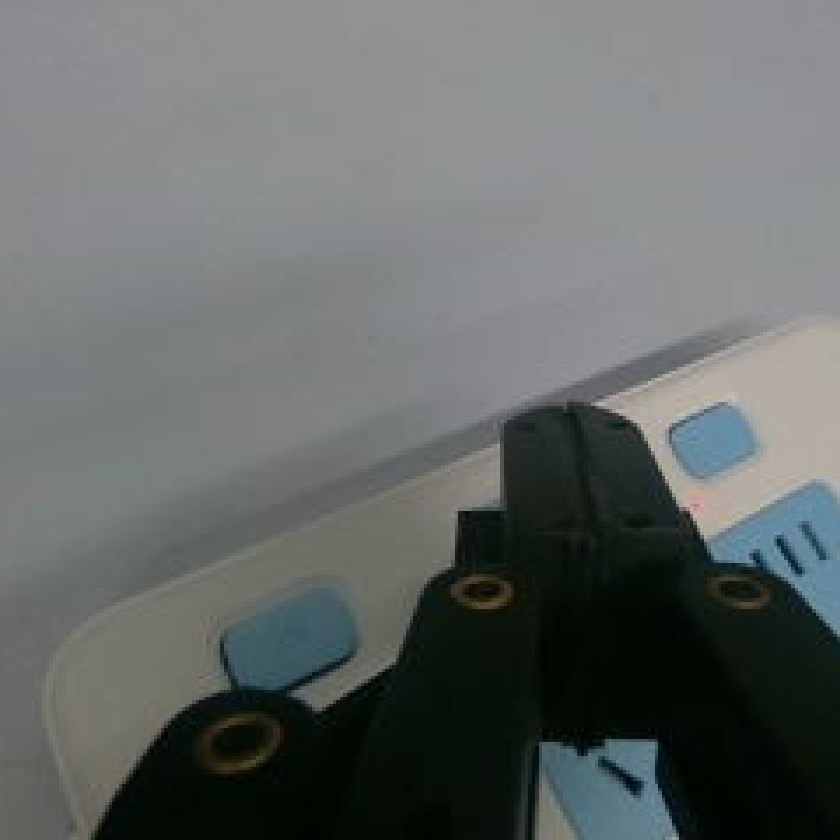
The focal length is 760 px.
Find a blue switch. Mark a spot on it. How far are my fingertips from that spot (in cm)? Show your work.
Where the fingertips would meet: at (558, 470), depth ≈ 11.4 cm
Blue switch: at (712, 439), depth ≈ 14.5 cm
Forward = object depth − fingertip depth = 14.5 − 11.4 = 3.1 cm
Right of the fingertips ≈ 3.2 cm
Down from the fingertips ≈ -0.4 cm
Distance = √(forward² + right² + down²) = √(3.1² + 3.2² + (-0.4)²) = 4.5 cm
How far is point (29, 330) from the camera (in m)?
0.150
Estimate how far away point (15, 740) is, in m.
0.123
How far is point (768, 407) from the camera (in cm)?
15.2
